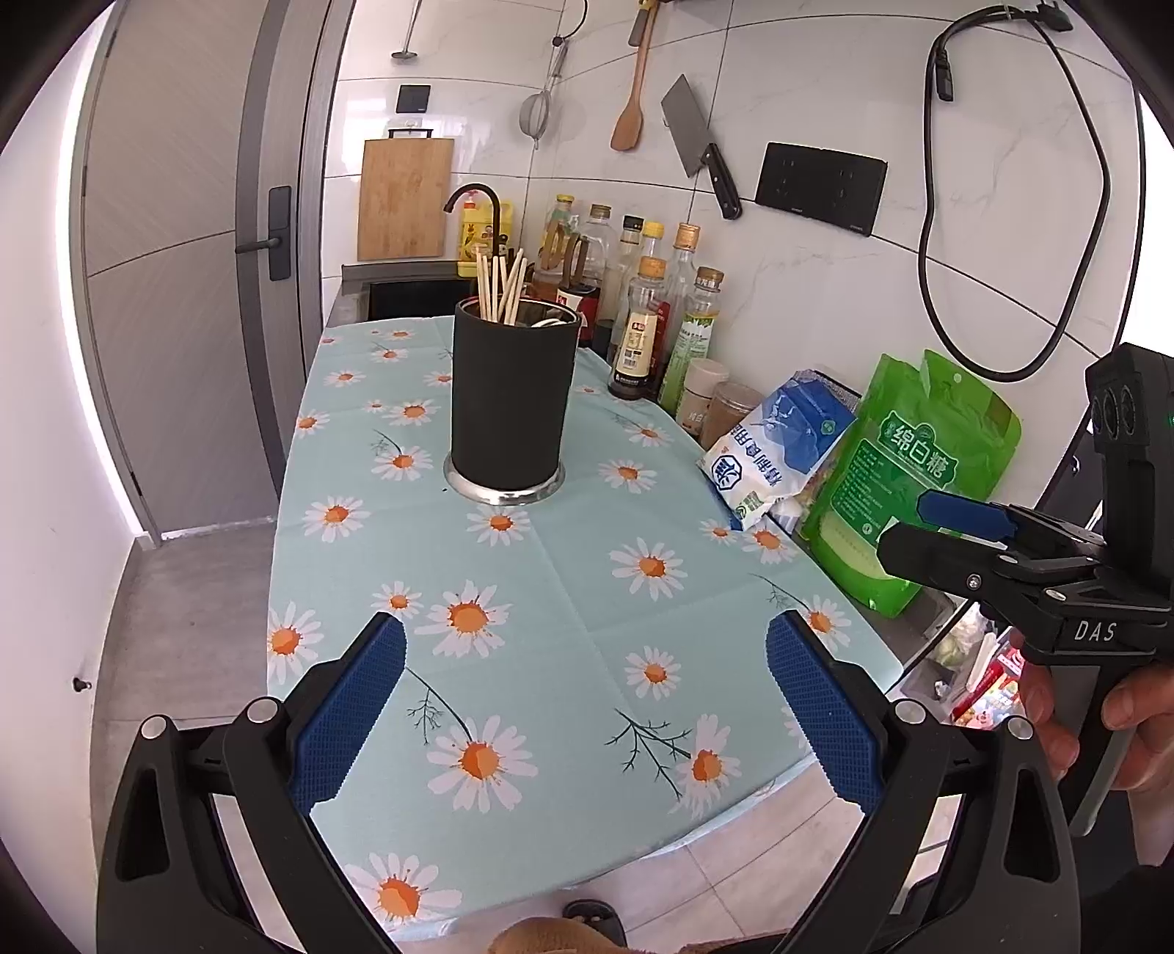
### I'm wondering whether the black holder at (511, 372) is less wide than 0.2 m. True or false?
True

### Where along the depth axis is the black holder at (511, 372), counting from the camera? In m, please.
0.335 m

### Find the distance between the cleaver at (695, 144) and the camera. In m, please.
0.499 m

